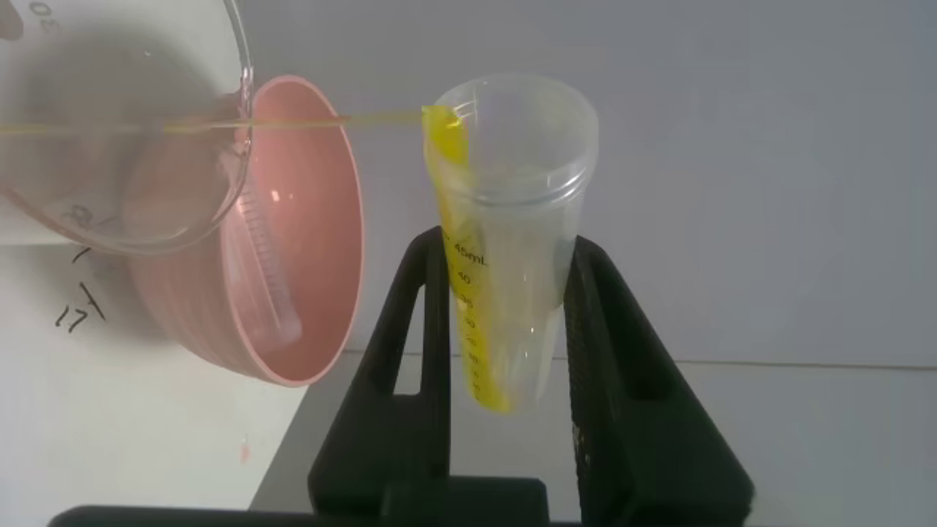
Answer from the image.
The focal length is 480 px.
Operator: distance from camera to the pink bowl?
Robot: Around 283 mm
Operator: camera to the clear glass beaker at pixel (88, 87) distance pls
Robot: Around 194 mm
